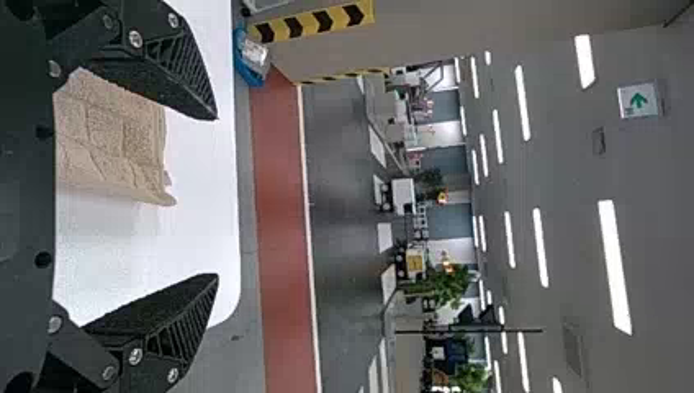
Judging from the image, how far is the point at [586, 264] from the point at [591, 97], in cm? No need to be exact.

The straight-line distance between the point at [586, 264] and the point at [591, 97] is 187 centimeters.

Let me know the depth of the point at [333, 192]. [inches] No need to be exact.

From the viewpoint of this photo, the point at [333, 192] is 153 inches away.

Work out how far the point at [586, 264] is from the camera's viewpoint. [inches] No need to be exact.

From the viewpoint of this photo, the point at [586, 264] is 159 inches away.

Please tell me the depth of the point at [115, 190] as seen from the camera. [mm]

In this image, the depth of the point at [115, 190] is roughly 249 millimeters.

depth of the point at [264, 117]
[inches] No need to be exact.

Looking through the camera, the point at [264, 117] is about 95 inches away.

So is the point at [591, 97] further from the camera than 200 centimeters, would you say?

yes

